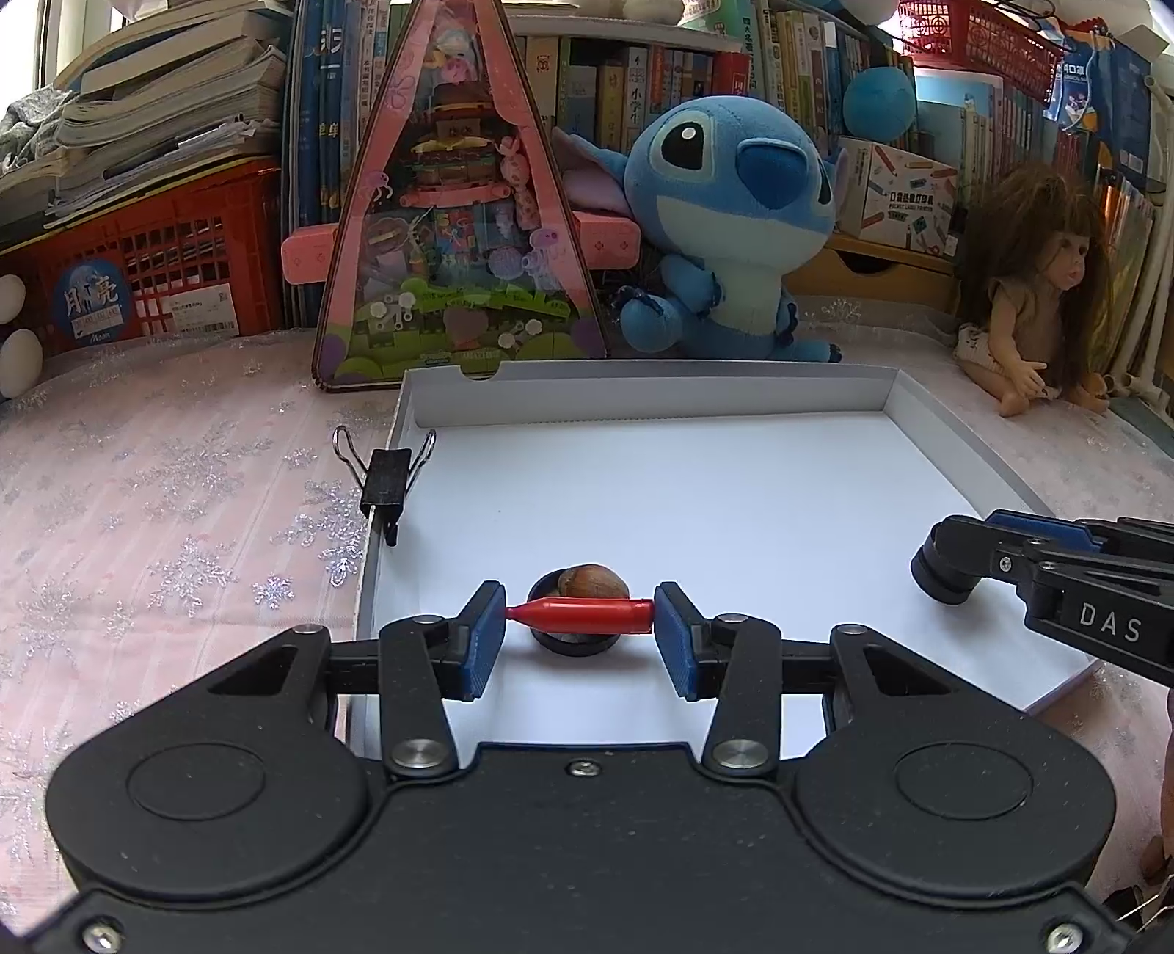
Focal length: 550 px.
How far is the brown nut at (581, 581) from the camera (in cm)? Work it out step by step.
Physical size ≈ 2.2 cm
Endpoints: (558, 581), (624, 581)
Size in pixels = 624 - 558 = 66 px
Distance from the camera = focal length × physical size / size in pixels = 550 × 2.2 / 66 = 18.3 cm
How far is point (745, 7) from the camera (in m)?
0.334
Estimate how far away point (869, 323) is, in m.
0.433
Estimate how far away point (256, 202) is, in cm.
30.9
